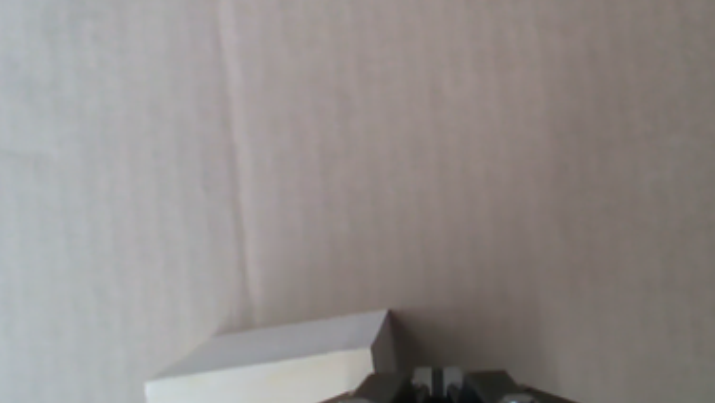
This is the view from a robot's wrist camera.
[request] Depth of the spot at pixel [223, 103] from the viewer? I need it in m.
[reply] I'd say 0.303m.
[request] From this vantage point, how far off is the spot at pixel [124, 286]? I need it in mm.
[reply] Depth: 310mm.
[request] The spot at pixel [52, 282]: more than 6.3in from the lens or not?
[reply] yes
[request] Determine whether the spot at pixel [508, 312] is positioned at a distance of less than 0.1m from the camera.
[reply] no
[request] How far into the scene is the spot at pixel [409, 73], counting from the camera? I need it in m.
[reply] The camera is 0.294m from the spot at pixel [409, 73].
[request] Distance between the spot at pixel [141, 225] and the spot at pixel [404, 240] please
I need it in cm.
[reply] About 9.1cm.
